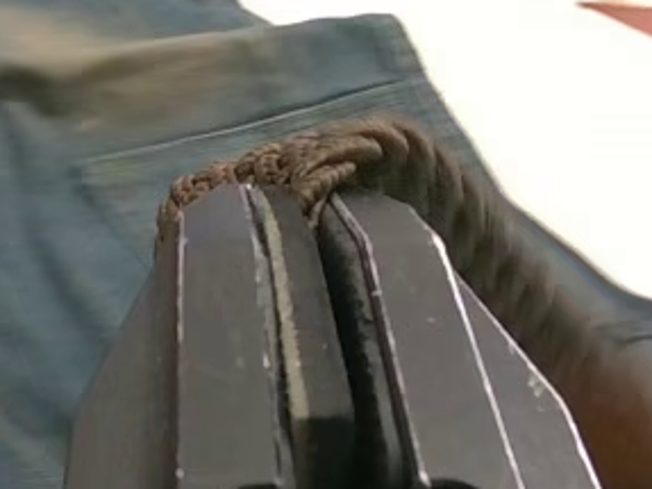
Prompt: Distance from camera to the surface at (135, 57) minus distance to the surface at (94, 435): what is it?
Response: By about 305 mm.

Prompt: Is the camera closer to the braided belt at (407, 178) than to the surface at (210, 287)? Write 1 for yes and 0 for no.
Response: 0

Prompt: Is the surface at (460, 114) out past 200 mm from the camera? Write 1 for yes and 0 for no.
Response: 1

Prompt: If I'm looking through this camera, how far away is the surface at (266, 217)?
Response: Around 80 mm.

